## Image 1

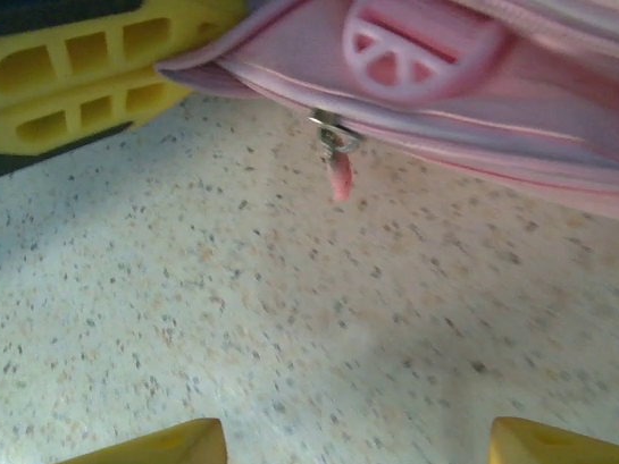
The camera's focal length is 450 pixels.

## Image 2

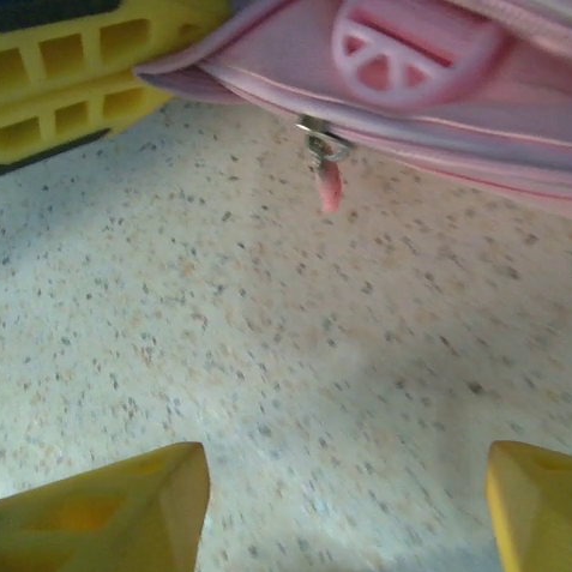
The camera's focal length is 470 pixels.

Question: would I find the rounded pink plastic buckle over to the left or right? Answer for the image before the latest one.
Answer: Right.

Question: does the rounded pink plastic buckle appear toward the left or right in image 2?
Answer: Right.

